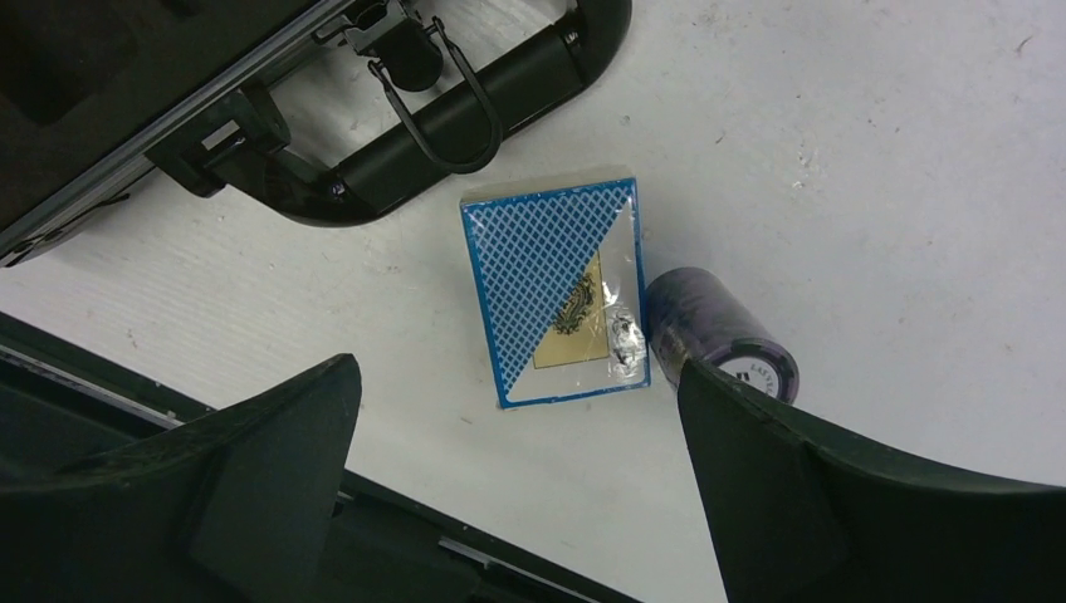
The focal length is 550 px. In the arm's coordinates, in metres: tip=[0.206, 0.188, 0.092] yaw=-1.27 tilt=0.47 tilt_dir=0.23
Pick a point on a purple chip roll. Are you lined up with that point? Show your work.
Purple chip roll: at (704, 329)
Where the gripper would land: (514, 280)
Gap right in the image ≈ 0.064 m
Gap up in the image ≈ -0.006 m
Image right, in the arm's axes = (cos(yaw), sin(yaw)) = (cos(-1.27), sin(-1.27)) = (0.296, -0.955)
Image up, in the arm's axes = (-sin(yaw), cos(yaw)) = (0.955, 0.296)
Move = gap right * image right + gap up * image up = 0.064 * (0.296, -0.955) + (-0.006) * (0.955, 0.296) = (0.013, -0.063) m
Goal = tip + move = (0.206, 0.188) + (0.013, -0.063) = (0.219, 0.125) m
Distance to move = sqrt(0.013^2 + (-0.063)^2) = 0.064 m
Lined up (within 0.02 m)? 0.064 >= 0.02, so no
